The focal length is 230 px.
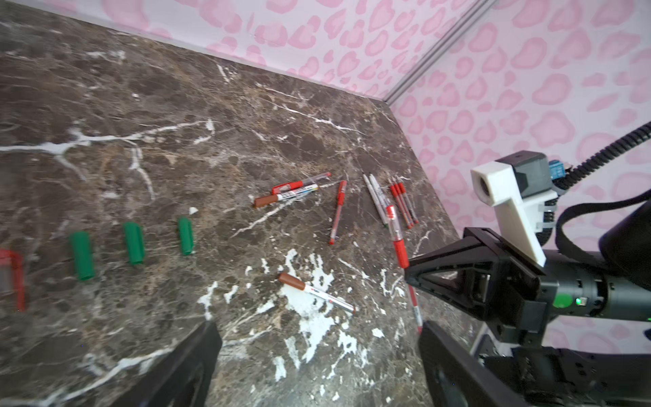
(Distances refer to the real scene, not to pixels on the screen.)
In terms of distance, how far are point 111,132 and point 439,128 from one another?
2.824 feet

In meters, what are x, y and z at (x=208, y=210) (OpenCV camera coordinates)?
(-0.145, 0.010, 0.307)

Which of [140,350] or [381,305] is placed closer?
[140,350]

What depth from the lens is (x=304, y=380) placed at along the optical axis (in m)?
0.29

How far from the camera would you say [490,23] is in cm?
65.4

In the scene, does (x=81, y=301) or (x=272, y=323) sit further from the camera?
(x=272, y=323)

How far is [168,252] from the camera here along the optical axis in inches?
10.29

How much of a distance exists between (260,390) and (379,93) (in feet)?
2.86

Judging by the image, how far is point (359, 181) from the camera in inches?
21.12

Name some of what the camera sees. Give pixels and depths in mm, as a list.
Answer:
- brown-capped marker (315, 292): 335 mm
- bench (176, 105): 345 mm

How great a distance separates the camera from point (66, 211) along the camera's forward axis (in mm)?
226

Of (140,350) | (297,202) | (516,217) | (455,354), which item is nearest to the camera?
(455,354)

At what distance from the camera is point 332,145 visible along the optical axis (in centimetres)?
53.5

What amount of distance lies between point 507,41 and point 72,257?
98.8 cm

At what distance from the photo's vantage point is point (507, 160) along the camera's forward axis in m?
0.20

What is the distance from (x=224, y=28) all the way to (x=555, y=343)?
1.08 meters

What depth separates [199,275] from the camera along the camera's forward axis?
27.0cm

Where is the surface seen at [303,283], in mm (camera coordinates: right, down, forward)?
(-20, 109, 334)
